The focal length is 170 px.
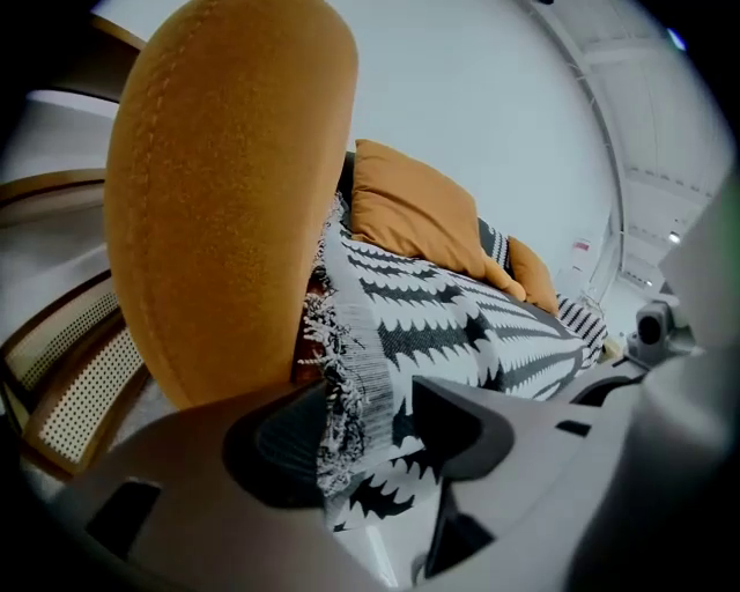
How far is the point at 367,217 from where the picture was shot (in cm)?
37.9

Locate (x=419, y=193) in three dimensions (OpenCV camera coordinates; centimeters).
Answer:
(12.4, -28.2, 43.3)

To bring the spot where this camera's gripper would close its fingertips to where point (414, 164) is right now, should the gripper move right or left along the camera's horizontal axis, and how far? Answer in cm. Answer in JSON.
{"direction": "right", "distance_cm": 11.5}

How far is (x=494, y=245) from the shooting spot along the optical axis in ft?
2.54

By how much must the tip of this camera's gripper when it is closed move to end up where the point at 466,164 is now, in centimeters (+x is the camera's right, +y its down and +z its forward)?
(39.4, -62.5, 49.0)

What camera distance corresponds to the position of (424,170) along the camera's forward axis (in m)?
0.46

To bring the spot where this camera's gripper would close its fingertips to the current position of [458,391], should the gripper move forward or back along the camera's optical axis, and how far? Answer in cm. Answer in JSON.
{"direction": "back", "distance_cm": 4.3}

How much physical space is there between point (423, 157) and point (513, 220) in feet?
2.09

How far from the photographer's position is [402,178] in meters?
0.42

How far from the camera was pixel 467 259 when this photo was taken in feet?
1.61

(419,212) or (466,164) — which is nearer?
(419,212)

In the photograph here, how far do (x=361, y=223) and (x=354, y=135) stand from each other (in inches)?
16.40

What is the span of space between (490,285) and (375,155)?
1.821 ft

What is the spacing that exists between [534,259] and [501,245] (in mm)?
212

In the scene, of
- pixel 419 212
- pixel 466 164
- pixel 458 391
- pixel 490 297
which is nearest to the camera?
pixel 458 391

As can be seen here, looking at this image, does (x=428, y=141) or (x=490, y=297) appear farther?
(x=428, y=141)

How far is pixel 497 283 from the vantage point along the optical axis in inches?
20.89

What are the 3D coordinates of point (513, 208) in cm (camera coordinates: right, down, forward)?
(76.3, -47.7, 74.1)

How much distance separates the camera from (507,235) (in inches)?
32.06

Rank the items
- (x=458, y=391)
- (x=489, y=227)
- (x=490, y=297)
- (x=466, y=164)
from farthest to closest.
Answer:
(x=489, y=227)
(x=466, y=164)
(x=490, y=297)
(x=458, y=391)

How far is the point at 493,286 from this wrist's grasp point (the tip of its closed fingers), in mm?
601

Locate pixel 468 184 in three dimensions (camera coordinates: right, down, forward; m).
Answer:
(0.425, -0.501, 0.647)

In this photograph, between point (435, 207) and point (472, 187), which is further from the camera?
point (472, 187)

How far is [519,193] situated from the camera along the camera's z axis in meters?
0.70

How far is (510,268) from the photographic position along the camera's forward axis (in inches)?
31.47

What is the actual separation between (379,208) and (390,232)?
0.07 m

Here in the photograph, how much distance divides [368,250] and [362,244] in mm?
31
